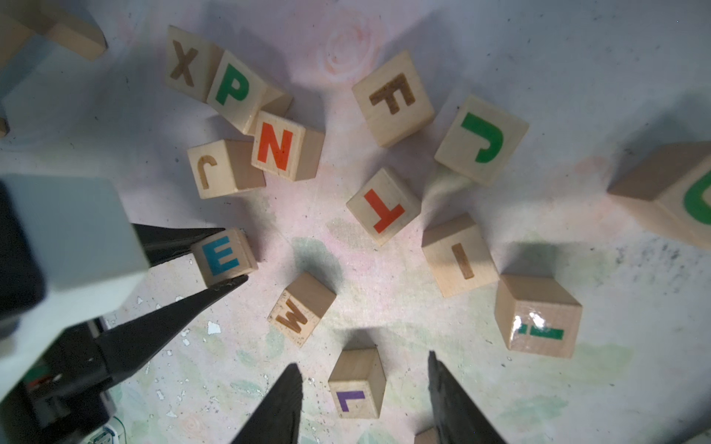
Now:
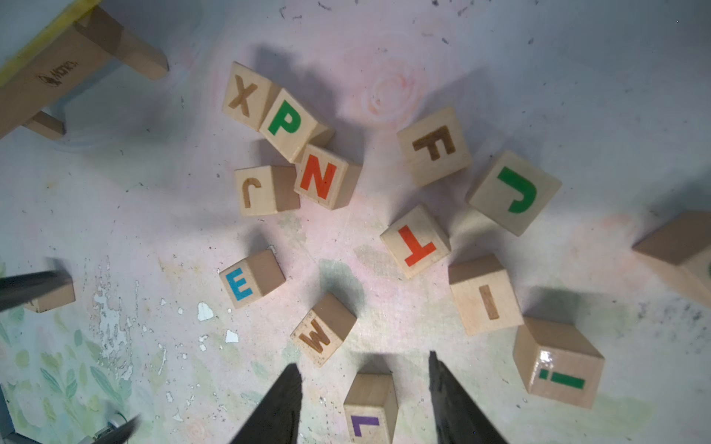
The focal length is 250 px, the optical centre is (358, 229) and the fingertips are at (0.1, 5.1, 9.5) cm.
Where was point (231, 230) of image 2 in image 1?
[198, 217]
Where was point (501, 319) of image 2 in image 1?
[476, 277]
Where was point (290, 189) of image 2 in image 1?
[248, 163]
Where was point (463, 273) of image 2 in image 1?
[436, 234]
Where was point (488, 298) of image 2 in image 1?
[462, 256]
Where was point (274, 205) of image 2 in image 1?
[233, 182]
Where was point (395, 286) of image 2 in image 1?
[371, 257]
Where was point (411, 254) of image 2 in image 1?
[380, 219]
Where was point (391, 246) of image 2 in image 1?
[358, 213]
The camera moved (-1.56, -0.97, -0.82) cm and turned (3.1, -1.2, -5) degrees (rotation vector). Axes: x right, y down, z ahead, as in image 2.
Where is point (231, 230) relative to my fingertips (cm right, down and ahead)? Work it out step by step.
Match in image 1: (198, 217)
Lens distortion: small
Without the rotation = (198, 217) rotated by (-3.1, 1.2, 5) degrees = (207, 217)
Shift in x = 207 − 231 = -24 px
Pixels from centre = 207 − 358 = -151 px
Depth = (focal length × move right − pixels from centre × move ahead) ÷ shift = (250 × (-1.56) − (-151) × (-0.82)) ÷ (-24) = (-390 − 123.82) ÷ (-24) = -513.82 ÷ (-24) = 21.4 cm
Right of the camera = (x − centre x) × depth ÷ focal length = (231 − 358) × 21.4 ÷ 250 = -10.9 cm
Down from the camera = (y − centre y) × depth ÷ focal length = (230 − 229) × 21.4 ÷ 250 = 0.1 cm
From the fingertips = (right, down, depth) − fingertips = (-10.9, 0.1, 21.4) − (0.1, 5.1, 9.5) = (-11.0, -5.0, 11.9) cm
Between the fingers? no
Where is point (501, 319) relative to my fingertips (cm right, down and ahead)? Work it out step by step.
Match in image 1: (476, 277)
Lens distortion: small
Without the rotation = (476, 277) rotated by (-3.1, 1.2, 5) degrees = (479, 302)
Shift in x = 479 − 501 = -22 px
Pixels from centre = 479 − 358 = 121 px
Depth = (focal length × move right − pixels from centre × move ahead) ÷ shift = (250 × (-1.56) − 121 × (-0.82)) ÷ (-22) = (-390 − (-99.22)) ÷ (-22) = -290.78 ÷ (-22) = 13.2 cm
Right of the camera ≈ 7.5 cm
Down from the camera ≈ 4.4 cm
From the fingertips = (right, down, depth) − fingertips = (7.5, 4.4, 13.2) − (0.1, 5.1, 9.5) = (7.4, -0.7, 3.7) cm
Between the fingers? no
